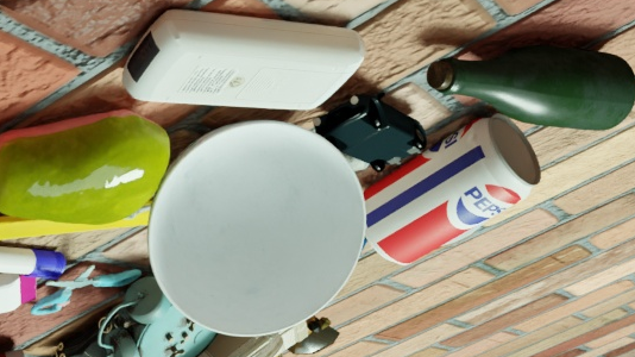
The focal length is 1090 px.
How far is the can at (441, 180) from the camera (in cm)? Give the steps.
Edge pixels: (366, 243), (531, 145)
True span across the line of sight ≈ 14.9 cm
Apparent span = √((531 − 366)² + (243 − 145)²) = 192 px
Depth = focal length × true span / apparent span = 1090 × 14.9 / 192 = 84.6 cm
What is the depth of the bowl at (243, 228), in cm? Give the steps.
Edge pixels: (147, 231), (366, 231)
True span across the line of sight ≈ 14.5 cm
Apparent span = 366 − 147 = 219 px
Depth = focal length × true span / apparent span = 1090 × 14.5 / 219 = 72.2 cm
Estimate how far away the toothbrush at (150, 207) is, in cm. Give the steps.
Edge pixels: (146, 206), (364, 171)
True span across the line of sight ≈ 15.6 cm
Apparent span = √((364 − 146)² + (206 − 171)²) = 221 px
Depth = focal length × true span / apparent span = 1090 × 15.6 / 221 = 76.9 cm
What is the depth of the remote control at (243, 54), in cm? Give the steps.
Edge pixels: (131, 52), (357, 69)
True span across the line of sight ≈ 12.7 cm
Apparent span = √((357 − 131)² + (69 − 52)²) = 227 px
Depth = focal length × true span / apparent span = 1090 × 12.7 / 227 = 61.0 cm
